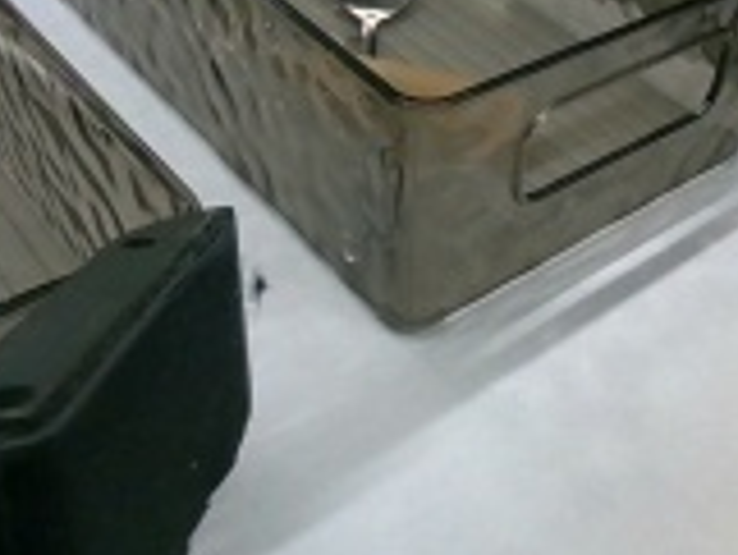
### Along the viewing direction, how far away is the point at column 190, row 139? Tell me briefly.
Maybe 33.1 cm.

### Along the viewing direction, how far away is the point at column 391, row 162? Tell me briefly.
Maybe 23.2 cm.

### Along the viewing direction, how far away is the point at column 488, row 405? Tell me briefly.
Maybe 25.5 cm.

